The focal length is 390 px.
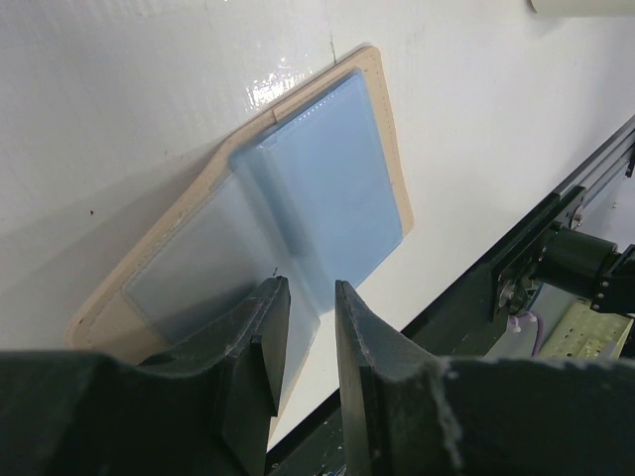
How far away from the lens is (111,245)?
4.90 inches

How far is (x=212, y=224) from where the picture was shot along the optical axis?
146mm

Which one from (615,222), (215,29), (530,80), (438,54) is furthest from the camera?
(615,222)

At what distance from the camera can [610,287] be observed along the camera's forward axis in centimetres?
34.5

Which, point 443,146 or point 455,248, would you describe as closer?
point 443,146

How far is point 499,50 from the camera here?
0.229 metres

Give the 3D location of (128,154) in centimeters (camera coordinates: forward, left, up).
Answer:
(11.8, 5.8, 2.7)

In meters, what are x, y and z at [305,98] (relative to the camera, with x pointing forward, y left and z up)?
(0.152, 0.005, 0.056)

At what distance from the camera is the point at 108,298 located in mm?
130

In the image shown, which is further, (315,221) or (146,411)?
(315,221)

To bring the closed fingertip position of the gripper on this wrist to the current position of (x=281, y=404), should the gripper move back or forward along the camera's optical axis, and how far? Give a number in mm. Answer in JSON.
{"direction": "forward", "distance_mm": 62}

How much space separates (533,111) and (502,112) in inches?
1.99

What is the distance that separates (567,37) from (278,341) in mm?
312

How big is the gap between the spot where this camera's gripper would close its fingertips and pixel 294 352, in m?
0.065

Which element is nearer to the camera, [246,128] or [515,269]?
[246,128]

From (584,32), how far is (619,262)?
20.3 cm

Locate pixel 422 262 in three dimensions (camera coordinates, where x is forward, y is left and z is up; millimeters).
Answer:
(260, -70, -14)

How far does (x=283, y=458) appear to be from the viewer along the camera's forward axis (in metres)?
0.236

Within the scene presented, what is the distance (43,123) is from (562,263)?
0.419m

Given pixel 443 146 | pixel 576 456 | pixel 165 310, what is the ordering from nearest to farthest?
pixel 576 456
pixel 165 310
pixel 443 146

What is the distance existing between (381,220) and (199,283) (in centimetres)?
9.6

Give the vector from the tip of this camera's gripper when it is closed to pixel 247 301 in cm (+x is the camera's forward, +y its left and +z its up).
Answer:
(-3.7, 1.6, -0.1)

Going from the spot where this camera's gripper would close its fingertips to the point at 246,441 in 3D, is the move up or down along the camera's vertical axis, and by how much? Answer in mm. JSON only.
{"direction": "down", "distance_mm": 25}

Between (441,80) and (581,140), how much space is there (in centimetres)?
27.8

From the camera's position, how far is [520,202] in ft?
1.114

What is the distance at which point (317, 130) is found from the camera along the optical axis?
153 mm

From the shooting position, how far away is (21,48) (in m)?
0.095
